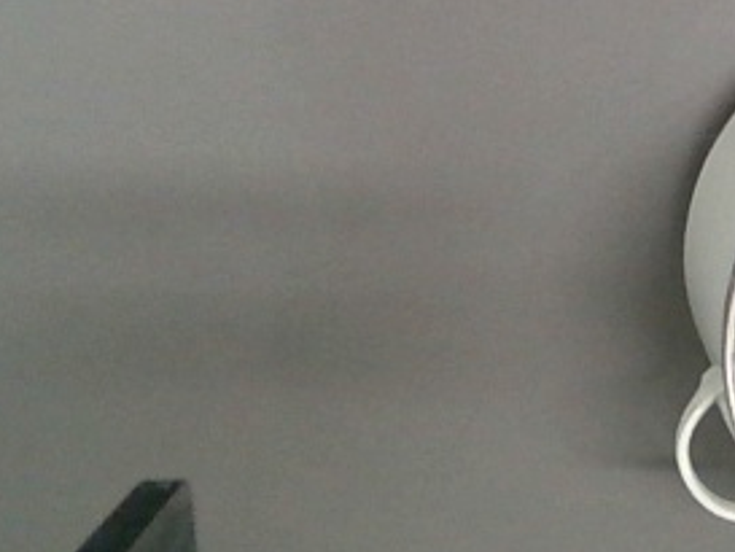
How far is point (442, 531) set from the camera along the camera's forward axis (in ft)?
2.100

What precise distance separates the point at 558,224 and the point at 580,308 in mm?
50

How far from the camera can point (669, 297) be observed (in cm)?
56.5

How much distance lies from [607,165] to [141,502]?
431 millimetres

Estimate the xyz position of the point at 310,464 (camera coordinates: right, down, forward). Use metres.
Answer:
(-0.030, 0.108, 0.636)

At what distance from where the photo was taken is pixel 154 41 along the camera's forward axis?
557mm

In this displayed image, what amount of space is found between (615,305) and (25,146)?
1.082 ft

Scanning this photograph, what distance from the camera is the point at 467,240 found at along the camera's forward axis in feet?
1.873

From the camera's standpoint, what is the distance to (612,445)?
1.978ft

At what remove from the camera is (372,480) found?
2.081ft

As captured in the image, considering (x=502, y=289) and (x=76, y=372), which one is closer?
(x=502, y=289)

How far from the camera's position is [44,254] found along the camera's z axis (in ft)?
2.006

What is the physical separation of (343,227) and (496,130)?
0.100m

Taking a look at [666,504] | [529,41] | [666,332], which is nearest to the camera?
[529,41]

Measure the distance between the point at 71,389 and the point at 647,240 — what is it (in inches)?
13.29

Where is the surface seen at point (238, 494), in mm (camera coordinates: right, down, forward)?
(-72, 125, 650)

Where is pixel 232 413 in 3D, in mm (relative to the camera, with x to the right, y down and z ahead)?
(-74, 77, 631)

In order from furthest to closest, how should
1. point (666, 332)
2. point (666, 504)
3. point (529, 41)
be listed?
point (666, 504) > point (666, 332) > point (529, 41)

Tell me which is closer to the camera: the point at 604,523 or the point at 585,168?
the point at 585,168

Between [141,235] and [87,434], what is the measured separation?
0.129 meters

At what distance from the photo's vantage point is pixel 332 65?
54.7 cm

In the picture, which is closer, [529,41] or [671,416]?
[529,41]

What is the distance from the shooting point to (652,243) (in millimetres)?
555
